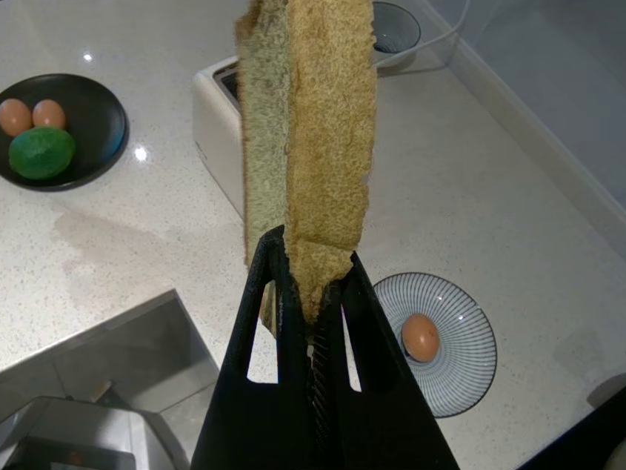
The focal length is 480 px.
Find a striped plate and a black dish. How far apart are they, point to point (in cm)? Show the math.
Striped plate: at (453, 377), depth ≈ 58.9 cm
Black dish: at (98, 129), depth ≈ 69.4 cm
Gap in the image plane ≈ 58.3 cm
Depth gap = 69.4 − 58.9 = 10.5 cm
Straight-line distance = √(gap in the image plane² + depth gap²) = √(58.3² + 10.5²) = 59.2 cm
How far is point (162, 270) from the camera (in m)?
0.624
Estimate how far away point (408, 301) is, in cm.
62.4
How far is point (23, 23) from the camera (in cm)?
77.2
